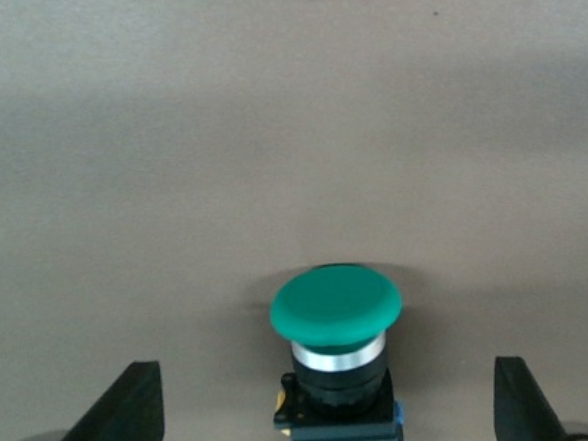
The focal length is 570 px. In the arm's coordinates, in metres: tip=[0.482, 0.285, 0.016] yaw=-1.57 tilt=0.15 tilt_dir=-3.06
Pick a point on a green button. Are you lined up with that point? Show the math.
Green button: pixel (338, 304)
Where the gripper would land: (331, 372)
Gap right in the image ≈ 0.002 m
Gap up in the image ≈ 0.018 m
Image right, in the arm's axes = (cos(yaw), sin(yaw)) = (cos(-1.57), sin(-1.57)) = (0.001, -1.000)
Image up, in the arm's axes = (-sin(yaw), cos(yaw)) = (1.000, 0.001)
Move = gap right × image right + gap up × image up = 0.002 × (0.001, -1.000) + 0.018 × (1.000, 0.001) = (0.018, -0.002) m
New position = tip + move = (0.482, 0.285) + (0.018, -0.002) = (0.500, 0.283) m
Length of the move = √(0.018² + (-0.002)²) = 0.018 m
Lined up (within 0.02 m)? 0.018 < 0.02, so yes
